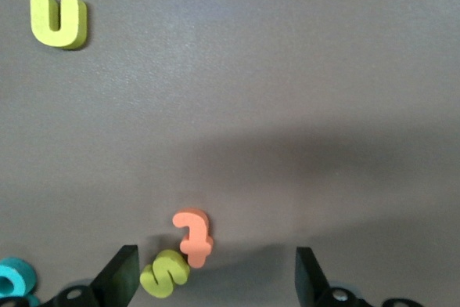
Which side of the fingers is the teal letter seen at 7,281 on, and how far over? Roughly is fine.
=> 12 centimeters to the left
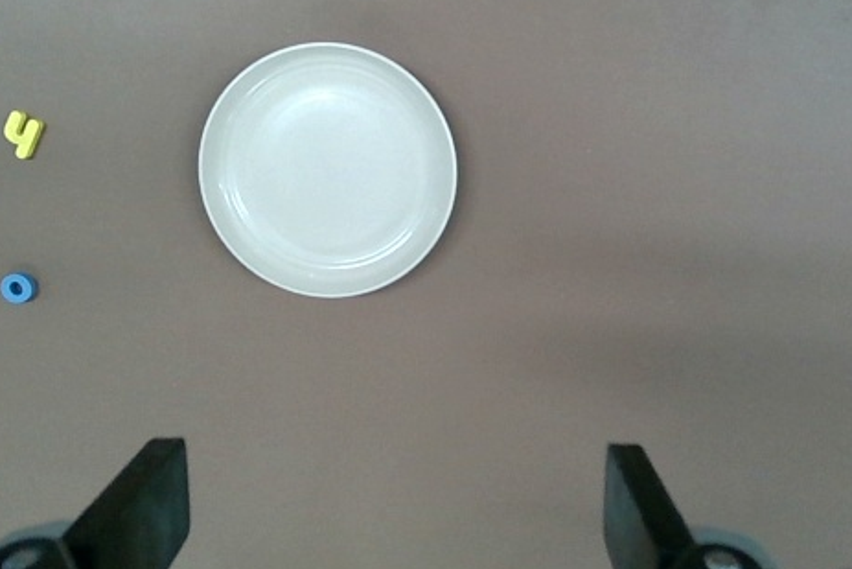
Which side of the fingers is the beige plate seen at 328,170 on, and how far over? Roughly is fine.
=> 8 centimeters to the left
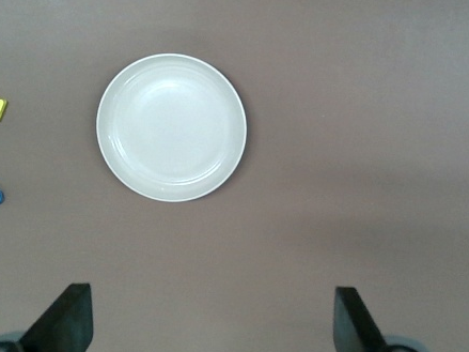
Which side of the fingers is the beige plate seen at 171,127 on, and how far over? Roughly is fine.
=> 9 centimeters to the left
